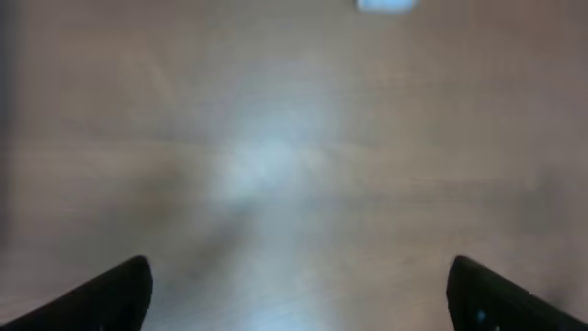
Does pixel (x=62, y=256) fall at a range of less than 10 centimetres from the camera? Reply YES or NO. NO
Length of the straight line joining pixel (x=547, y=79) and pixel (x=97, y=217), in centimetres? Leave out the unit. 71
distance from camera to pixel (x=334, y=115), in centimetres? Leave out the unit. 41
